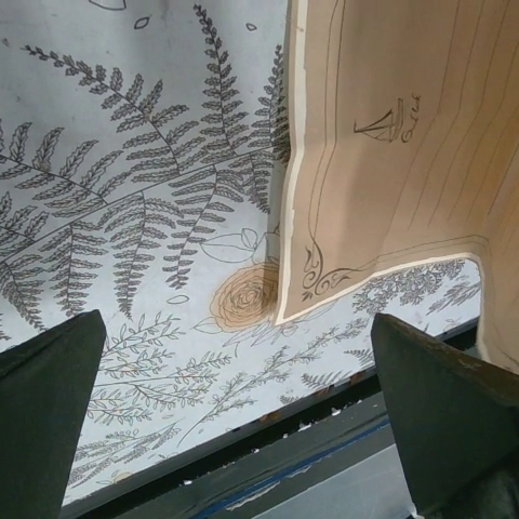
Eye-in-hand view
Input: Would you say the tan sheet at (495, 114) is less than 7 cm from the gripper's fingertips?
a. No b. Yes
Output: a. No
